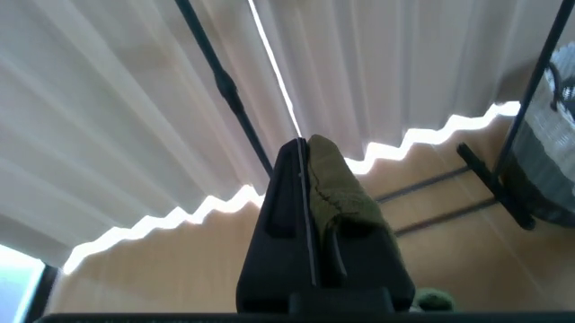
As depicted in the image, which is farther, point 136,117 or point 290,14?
point 136,117

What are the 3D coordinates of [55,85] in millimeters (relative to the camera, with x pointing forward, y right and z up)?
(820, -656, 215)

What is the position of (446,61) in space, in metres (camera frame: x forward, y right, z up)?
(0.963, 0.534, 0.332)

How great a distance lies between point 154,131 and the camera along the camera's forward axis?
99.7cm

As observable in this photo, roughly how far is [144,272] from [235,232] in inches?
17.06

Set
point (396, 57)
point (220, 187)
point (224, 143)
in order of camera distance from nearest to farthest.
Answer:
point (396, 57)
point (224, 143)
point (220, 187)

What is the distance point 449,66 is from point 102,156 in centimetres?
124.8

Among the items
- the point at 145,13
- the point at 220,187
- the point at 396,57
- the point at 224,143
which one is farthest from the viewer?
the point at 220,187

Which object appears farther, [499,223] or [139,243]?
[139,243]

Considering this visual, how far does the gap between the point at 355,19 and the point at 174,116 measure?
626 millimetres

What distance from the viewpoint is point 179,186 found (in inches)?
47.72

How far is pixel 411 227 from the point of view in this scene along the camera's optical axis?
105.6cm

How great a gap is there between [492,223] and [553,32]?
624 mm

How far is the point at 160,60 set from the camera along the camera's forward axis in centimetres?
80.7

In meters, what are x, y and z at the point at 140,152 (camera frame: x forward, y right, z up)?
(1.052, -0.526, 0.029)

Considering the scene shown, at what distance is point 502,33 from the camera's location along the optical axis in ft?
3.015

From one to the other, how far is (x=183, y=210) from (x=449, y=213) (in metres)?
1.088

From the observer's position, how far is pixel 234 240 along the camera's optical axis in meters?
1.210

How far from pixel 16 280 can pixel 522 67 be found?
215.9cm

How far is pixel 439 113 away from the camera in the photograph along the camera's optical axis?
1.135 metres

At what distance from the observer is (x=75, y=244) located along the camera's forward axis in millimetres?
1368

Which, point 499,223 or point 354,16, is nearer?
point 354,16

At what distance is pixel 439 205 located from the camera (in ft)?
3.531
